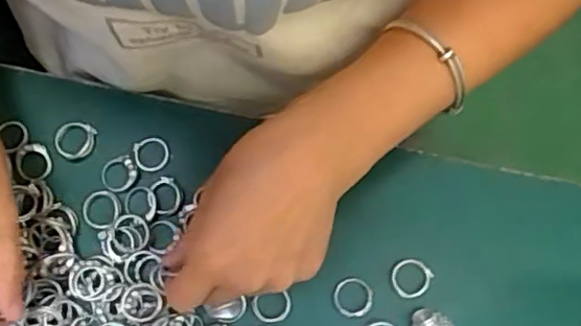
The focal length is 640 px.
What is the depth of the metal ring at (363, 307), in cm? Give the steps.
Edges: (332, 297), (373, 297)
Real span ≈ 2.3 cm
Apparent span = 373 − 332 = 41 px
Depth = focal length × real span ÷ apparent span = 640 × 2.3 ÷ 41 = 35.9 cm
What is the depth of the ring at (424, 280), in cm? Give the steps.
Edges: (389, 276), (434, 276)
Real span ≈ 2.6 cm
Apparent span = 434 − 389 = 45 px
Depth = focal length × real span ÷ apparent span = 640 × 2.6 ÷ 45 = 37.0 cm
